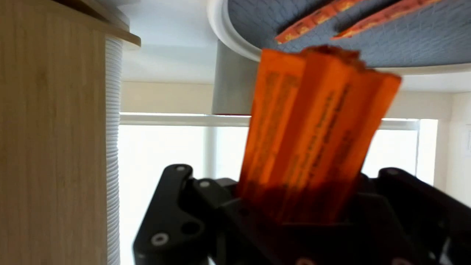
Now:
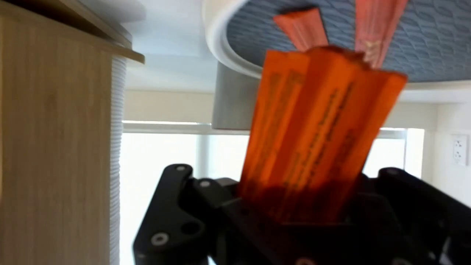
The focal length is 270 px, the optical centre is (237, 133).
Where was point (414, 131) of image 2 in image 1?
[427, 122]
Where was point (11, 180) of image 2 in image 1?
[1, 156]
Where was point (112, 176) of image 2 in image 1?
[109, 158]
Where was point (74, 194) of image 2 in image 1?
[68, 175]
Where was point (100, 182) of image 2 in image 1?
[95, 163]
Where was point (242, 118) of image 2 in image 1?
[242, 103]
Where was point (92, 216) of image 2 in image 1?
[87, 198]
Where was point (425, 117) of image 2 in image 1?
[439, 107]
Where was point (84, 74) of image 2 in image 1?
[75, 53]
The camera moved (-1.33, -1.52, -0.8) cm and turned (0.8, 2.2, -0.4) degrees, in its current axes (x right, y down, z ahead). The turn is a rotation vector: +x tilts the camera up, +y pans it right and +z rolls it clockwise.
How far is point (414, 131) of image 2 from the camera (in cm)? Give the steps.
In image 1: (427, 122)
Lens distortion: small
Without the rotation = (427, 122) rotated by (-0.8, -2.2, 0.4) degrees = (412, 127)
Parallax in y = 127 - 131 = -4 px, too small to triangulate
Depth ≈ 110.1 cm
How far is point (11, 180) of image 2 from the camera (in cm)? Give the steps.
In image 1: (1, 156)
Lens distortion: small
Without the rotation = (1, 156) rotated by (-0.8, -2.2, 0.4) degrees = (-18, 159)
Parallax in x = -18 - 11 = -29 px
Pixels from centre = -18 - 237 = -255 px
Depth = (focal length × move right - pixels from centre × move ahead) / parallax = (270 × (-1.33) - (-255) × (-0.8)) / (-29) = (-359.1 - 204) / (-29) = -563.1 / (-29) = 19.4 cm
